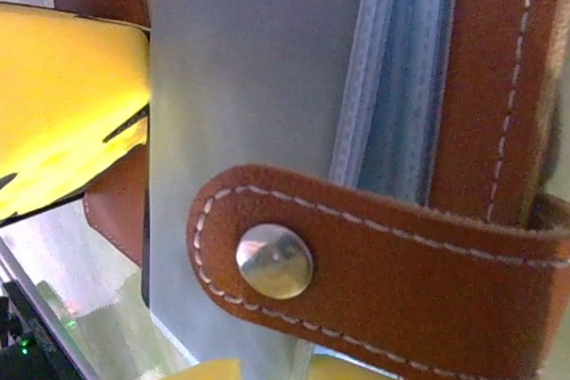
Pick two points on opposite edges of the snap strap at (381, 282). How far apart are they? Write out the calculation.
Physical size ≈ 4.6 cm
Edge pixels: (192, 263), (567, 301)
Size in pixels = √((567 − 192)² + (301 − 263)²) = 377 px
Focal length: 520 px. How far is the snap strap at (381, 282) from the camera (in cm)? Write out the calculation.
Depth = focal length × physical size / size in pixels = 520 × 4.6 / 377 = 6.3 cm
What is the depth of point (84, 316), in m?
0.277
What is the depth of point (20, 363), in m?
0.351
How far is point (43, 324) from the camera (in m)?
0.381
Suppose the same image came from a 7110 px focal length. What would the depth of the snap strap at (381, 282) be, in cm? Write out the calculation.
Depth = focal length × physical size / size in pixels = 7110 × 4.6 / 377 = 86.8 cm
